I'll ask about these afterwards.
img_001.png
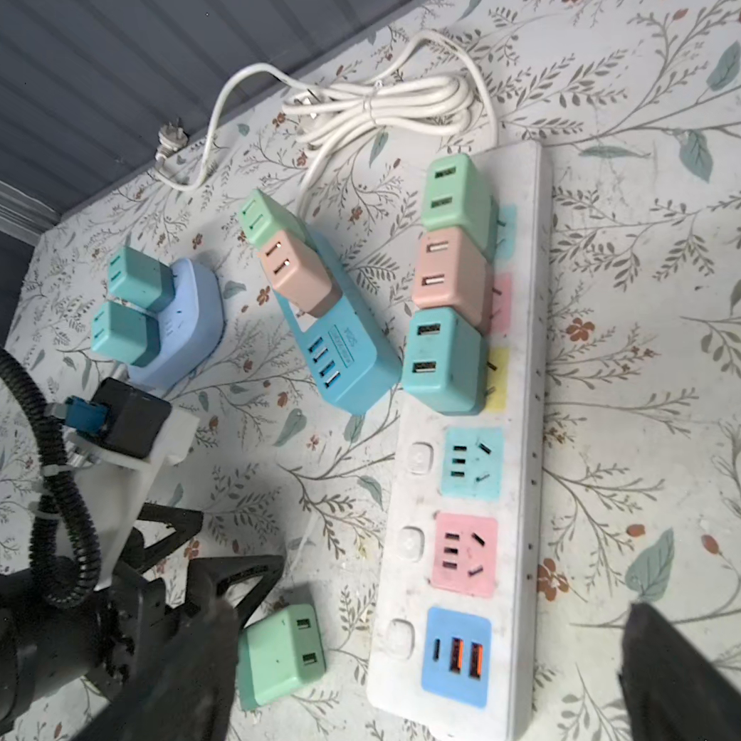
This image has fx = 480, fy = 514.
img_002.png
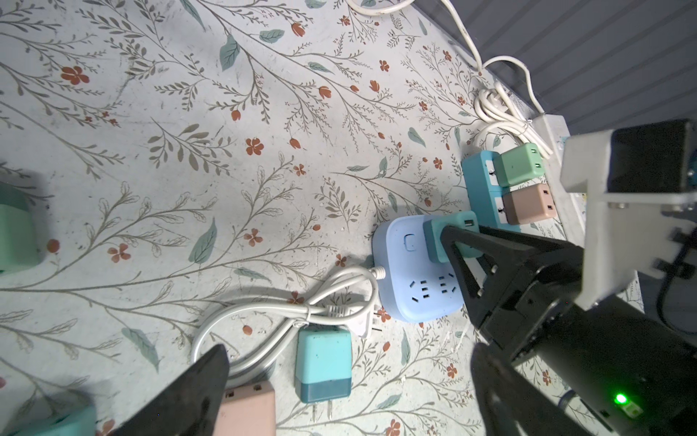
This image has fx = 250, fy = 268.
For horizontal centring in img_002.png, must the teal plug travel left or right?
left
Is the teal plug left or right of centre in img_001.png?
left
